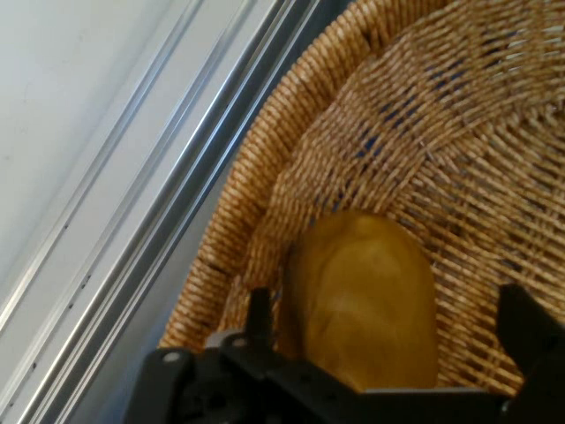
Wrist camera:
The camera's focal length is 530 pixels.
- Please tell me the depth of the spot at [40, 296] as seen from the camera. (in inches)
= 12.4
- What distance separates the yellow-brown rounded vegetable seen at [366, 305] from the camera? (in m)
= 0.176
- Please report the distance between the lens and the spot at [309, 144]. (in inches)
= 8.2
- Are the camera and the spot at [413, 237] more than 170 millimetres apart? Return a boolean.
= True
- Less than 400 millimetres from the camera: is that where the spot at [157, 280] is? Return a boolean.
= True
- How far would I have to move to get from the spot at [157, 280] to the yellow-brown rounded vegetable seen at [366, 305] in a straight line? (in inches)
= 6.4
